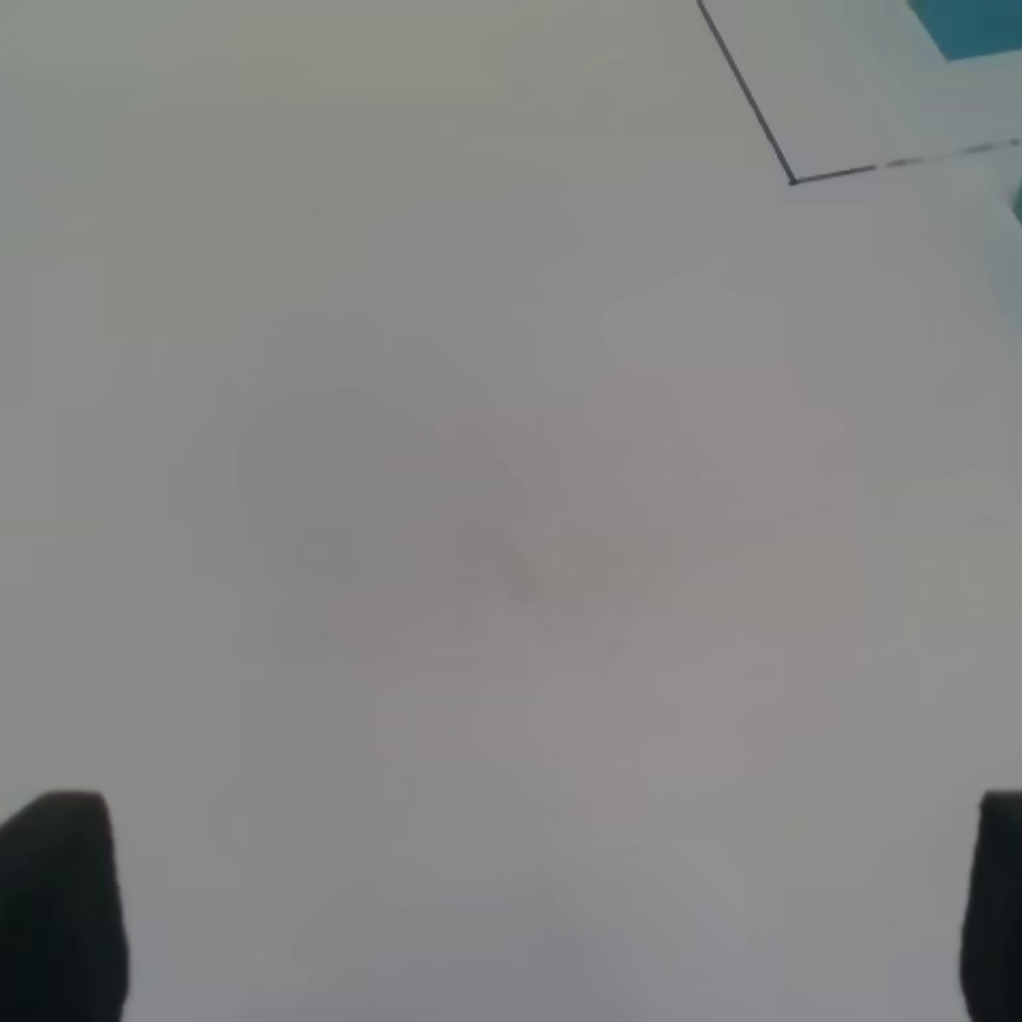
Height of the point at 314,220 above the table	0.000 m
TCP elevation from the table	0.227 m
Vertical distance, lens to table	0.344 m
